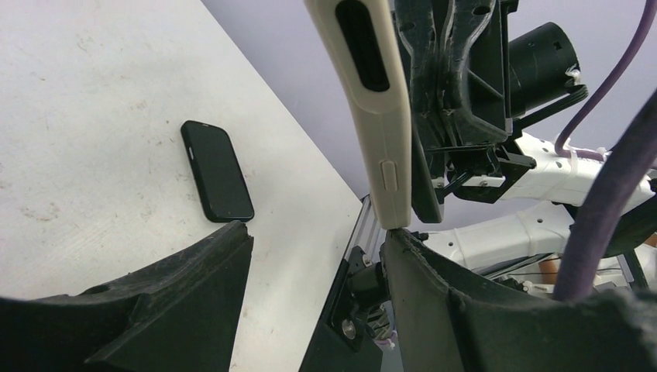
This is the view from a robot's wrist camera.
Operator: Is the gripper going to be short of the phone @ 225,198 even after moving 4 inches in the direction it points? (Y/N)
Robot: Y
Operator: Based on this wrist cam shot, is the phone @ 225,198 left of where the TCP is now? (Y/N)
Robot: Y
